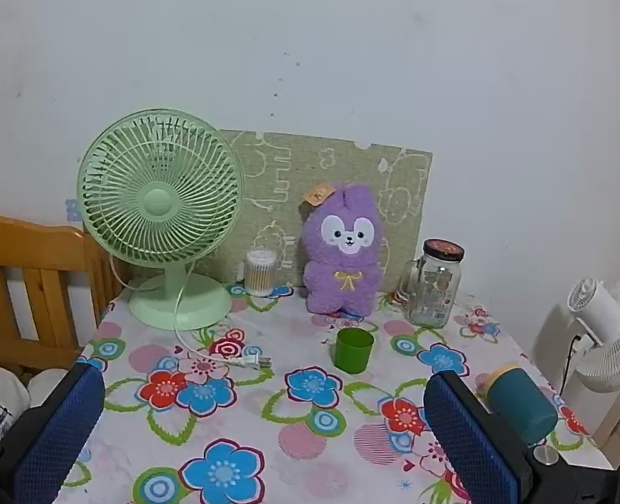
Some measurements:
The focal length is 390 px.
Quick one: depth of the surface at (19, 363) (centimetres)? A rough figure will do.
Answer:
Around 70 cm.
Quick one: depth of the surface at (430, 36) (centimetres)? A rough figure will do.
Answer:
Around 60 cm.
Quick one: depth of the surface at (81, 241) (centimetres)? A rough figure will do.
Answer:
Around 61 cm.
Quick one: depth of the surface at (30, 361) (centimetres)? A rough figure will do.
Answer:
Around 70 cm.
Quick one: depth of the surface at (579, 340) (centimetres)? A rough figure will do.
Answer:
Around 73 cm.
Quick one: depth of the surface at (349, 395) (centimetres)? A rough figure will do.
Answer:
Around 47 cm.
